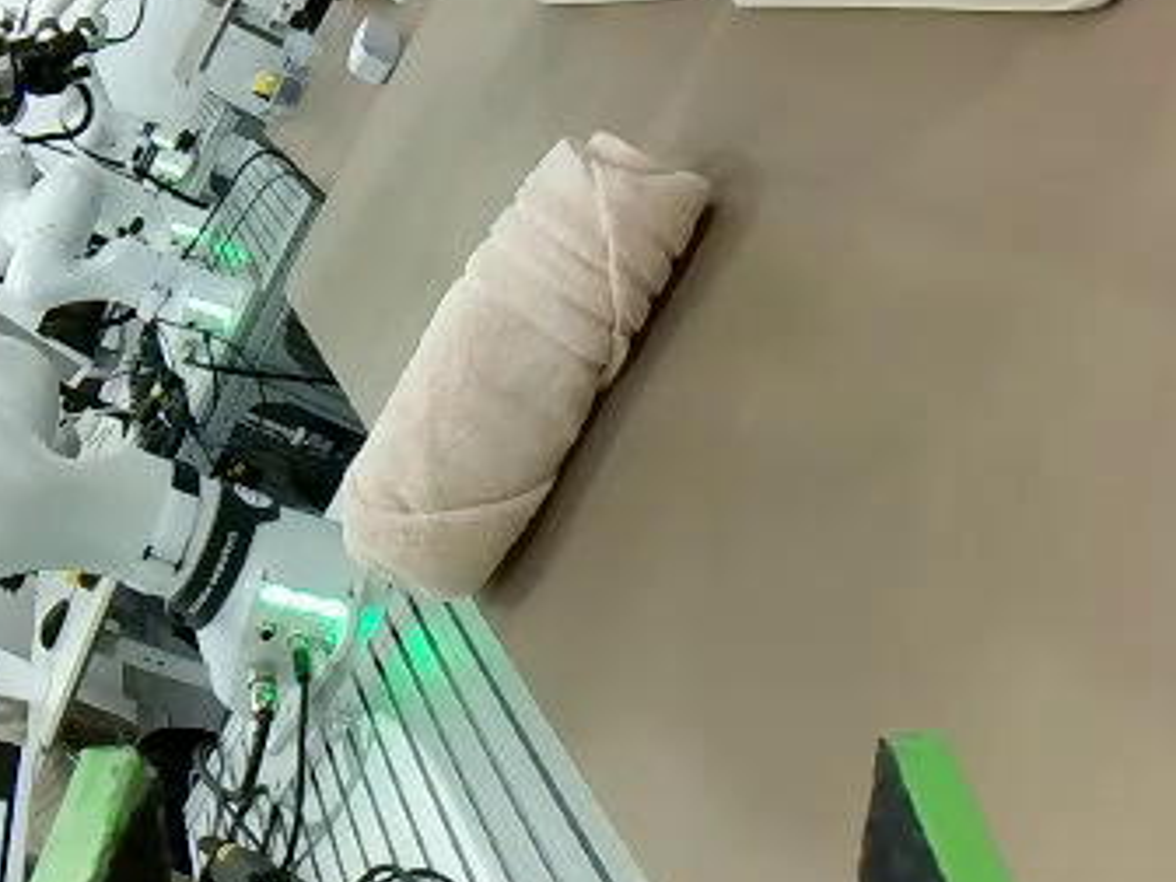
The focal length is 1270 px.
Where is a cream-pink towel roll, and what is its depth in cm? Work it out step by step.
Pixel: (530, 334)
Edge pixels: (393, 575), (636, 150)
Size in pixels = √((636 - 393)² + (575 - 150)²) = 490 px
Physical size ≈ 21.5 cm
Distance = focal length × physical size / size in pixels = 1270 × 21.5 / 490 = 55.7 cm
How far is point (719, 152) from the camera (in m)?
0.572
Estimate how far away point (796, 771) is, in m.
0.370
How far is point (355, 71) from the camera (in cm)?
201.8
